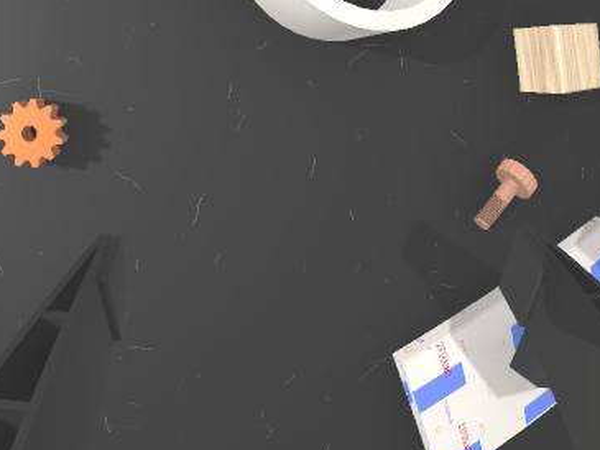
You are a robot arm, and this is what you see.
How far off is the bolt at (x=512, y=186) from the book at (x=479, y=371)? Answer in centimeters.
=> 11.4
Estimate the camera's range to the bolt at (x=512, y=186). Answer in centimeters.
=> 26.2
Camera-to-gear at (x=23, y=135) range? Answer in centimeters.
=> 18.1
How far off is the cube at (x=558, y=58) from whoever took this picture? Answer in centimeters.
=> 23.3
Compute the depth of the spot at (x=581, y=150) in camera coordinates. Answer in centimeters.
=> 29.6
